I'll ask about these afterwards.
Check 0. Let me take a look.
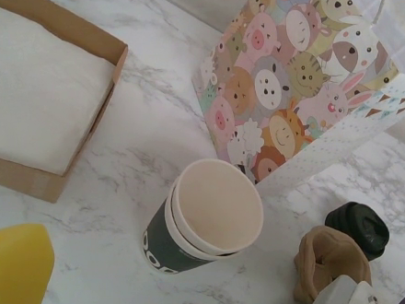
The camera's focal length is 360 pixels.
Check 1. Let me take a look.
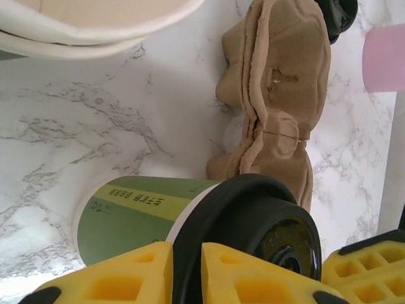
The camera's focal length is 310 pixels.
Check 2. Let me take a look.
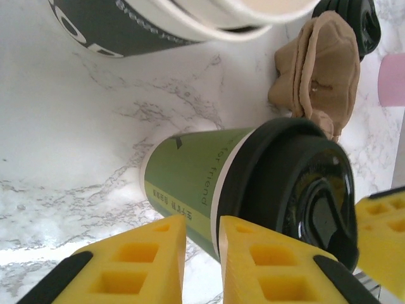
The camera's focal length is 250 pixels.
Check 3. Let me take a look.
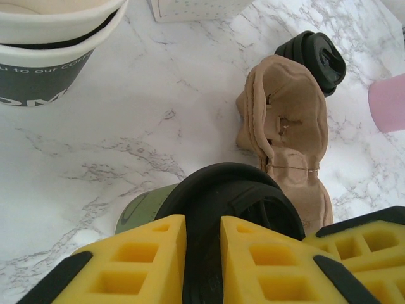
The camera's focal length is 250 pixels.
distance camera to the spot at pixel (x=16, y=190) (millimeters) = 161
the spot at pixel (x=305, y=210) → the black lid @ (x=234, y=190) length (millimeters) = 185
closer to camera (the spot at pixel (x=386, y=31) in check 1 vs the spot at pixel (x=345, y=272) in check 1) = spot at pixel (x=345, y=272) in check 1
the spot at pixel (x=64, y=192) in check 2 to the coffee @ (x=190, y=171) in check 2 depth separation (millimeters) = 25
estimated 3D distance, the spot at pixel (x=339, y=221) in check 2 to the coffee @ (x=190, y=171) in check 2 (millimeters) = 77
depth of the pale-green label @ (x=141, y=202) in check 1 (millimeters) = 142
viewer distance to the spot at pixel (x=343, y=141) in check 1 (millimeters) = 480
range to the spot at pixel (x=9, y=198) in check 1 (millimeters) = 155
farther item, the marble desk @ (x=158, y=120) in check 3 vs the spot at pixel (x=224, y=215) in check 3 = marble desk @ (x=158, y=120) in check 3
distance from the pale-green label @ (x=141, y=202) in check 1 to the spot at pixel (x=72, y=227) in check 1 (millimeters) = 68
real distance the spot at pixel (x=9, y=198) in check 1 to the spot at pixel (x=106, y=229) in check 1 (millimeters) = 55
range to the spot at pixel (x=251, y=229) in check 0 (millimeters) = 327
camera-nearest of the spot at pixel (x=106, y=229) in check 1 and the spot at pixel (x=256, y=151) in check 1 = spot at pixel (x=106, y=229) in check 1
